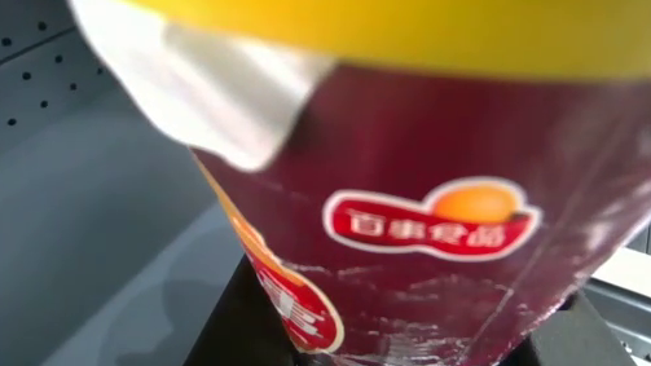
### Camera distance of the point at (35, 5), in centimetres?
roughly 29.4 centimetres

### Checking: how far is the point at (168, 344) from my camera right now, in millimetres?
roughly 221 millimetres

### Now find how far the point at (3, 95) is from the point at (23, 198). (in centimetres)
roughly 7.6 centimetres

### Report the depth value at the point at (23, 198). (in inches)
roughly 10.9 inches

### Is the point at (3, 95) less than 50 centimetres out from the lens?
yes

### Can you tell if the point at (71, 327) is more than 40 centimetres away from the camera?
no

